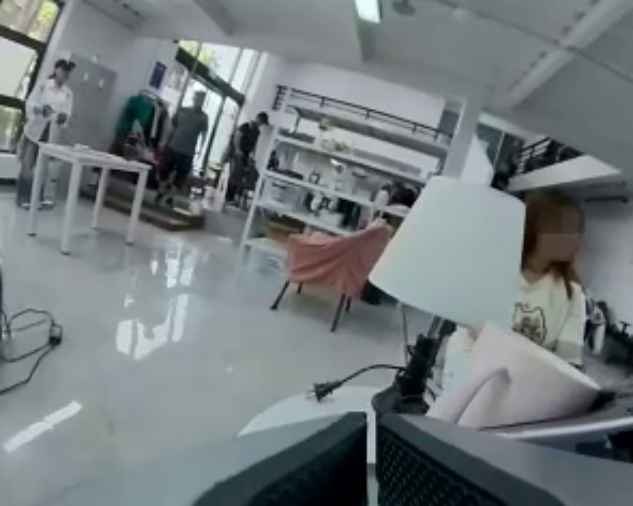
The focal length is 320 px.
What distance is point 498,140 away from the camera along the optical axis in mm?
4798

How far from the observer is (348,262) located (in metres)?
2.28

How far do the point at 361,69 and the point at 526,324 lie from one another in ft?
12.42

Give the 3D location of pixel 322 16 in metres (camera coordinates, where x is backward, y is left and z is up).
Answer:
(-3.137, 0.006, 2.604)

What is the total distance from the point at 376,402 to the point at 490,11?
3104mm

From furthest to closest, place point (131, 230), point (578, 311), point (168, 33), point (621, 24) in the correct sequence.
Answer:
point (168, 33) > point (131, 230) > point (621, 24) > point (578, 311)

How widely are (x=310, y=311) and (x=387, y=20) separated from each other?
2.94 m

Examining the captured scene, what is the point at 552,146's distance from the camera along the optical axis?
4387mm

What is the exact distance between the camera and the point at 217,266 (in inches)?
118.92

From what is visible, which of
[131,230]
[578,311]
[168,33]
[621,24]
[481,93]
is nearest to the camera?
[578,311]

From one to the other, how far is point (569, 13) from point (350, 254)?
251.4cm

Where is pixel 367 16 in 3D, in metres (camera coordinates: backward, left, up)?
(-2.349, -0.368, 1.990)

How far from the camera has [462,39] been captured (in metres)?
2.67

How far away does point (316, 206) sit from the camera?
12.438 feet

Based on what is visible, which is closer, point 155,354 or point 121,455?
point 121,455

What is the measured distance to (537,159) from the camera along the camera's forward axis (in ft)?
15.27

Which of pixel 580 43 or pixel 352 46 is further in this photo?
pixel 352 46

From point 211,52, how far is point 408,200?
3.93 m

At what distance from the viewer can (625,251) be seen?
3.90 m

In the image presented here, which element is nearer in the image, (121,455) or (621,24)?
(121,455)

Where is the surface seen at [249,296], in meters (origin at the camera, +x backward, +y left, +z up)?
(-2.575, 0.530, -0.346)

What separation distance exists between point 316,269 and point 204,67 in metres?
4.26

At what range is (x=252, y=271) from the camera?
316.9cm
